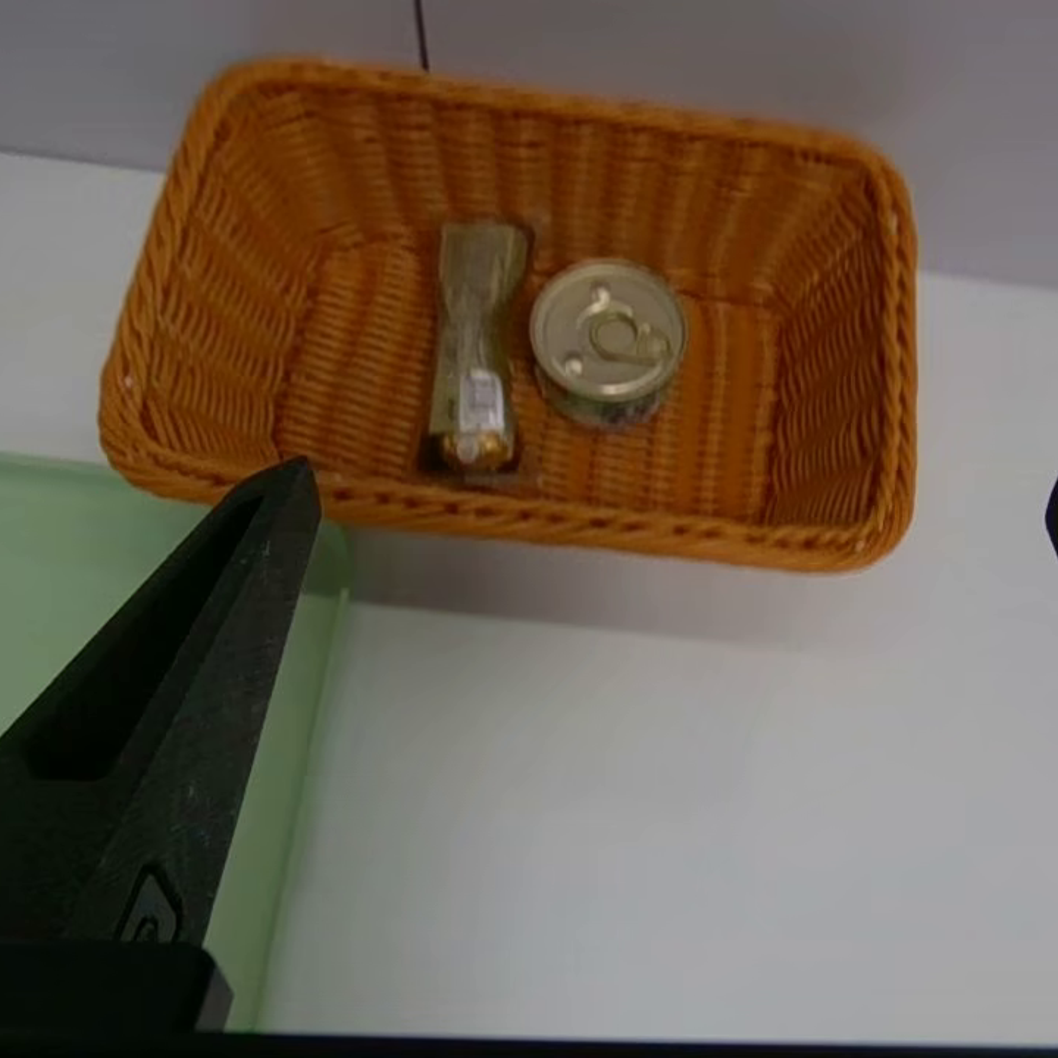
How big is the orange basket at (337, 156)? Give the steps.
Physical span ≈ 29.7 cm
Opposite edges: (136, 272), (912, 352)
Apparent span = √((912 − 136)² + (352 − 272)²) = 780 px
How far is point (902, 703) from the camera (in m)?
0.41
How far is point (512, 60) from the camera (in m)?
0.40
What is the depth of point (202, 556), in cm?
9.7
